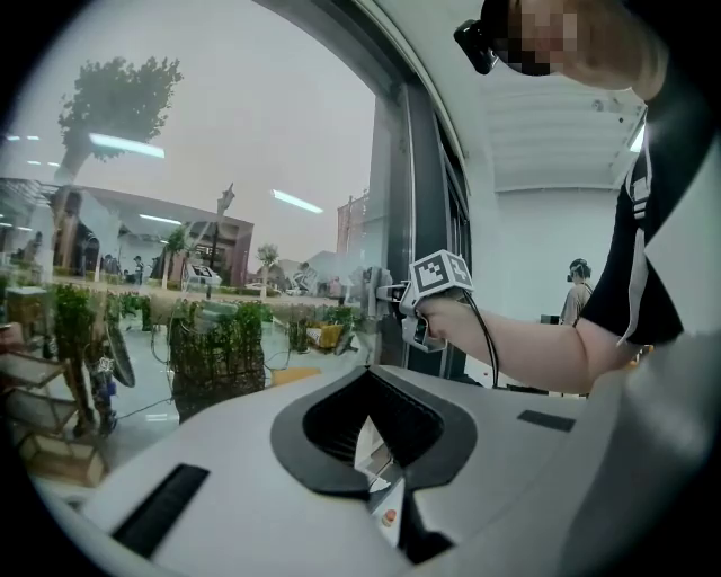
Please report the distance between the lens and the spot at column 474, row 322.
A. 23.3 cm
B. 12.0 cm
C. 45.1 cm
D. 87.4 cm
A.

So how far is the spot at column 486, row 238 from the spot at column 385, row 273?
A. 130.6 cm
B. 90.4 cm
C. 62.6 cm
A.

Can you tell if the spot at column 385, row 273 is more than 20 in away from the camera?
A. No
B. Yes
A.

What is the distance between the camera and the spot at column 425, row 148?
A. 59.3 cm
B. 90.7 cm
A.

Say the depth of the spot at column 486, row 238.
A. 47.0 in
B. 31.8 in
A.

